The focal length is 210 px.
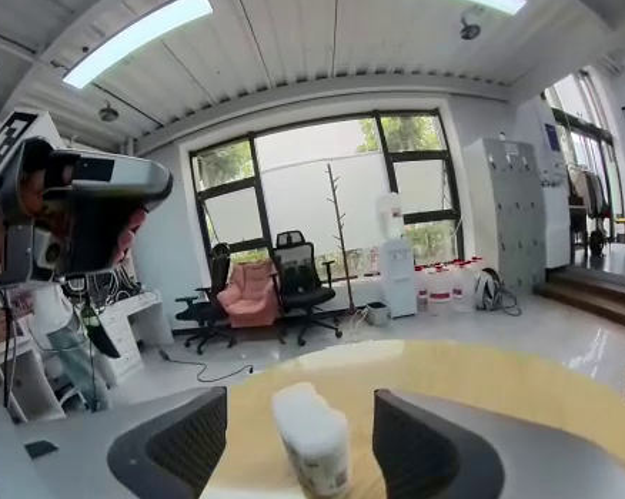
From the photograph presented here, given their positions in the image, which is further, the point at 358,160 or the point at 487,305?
the point at 358,160

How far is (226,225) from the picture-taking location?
2.896 meters

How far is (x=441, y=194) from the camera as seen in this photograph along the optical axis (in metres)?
2.821

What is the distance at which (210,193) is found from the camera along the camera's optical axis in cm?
287.0

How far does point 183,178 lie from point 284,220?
1.487m

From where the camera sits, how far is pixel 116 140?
2220mm

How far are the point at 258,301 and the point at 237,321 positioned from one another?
344mm

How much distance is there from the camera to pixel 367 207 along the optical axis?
9.279 ft

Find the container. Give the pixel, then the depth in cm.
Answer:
(311, 444), 11.0 cm

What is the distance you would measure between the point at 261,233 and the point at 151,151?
2056 mm

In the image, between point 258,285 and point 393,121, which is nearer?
point 258,285

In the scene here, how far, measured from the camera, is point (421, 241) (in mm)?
2873

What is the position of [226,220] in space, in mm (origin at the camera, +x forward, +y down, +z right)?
(2894, -436, -1202)

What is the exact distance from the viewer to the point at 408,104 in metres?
2.616

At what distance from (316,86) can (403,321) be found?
9.495 feet

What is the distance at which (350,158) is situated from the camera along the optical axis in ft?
9.269

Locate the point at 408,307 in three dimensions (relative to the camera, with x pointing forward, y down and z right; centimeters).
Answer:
(218.3, 60.2, 105.8)
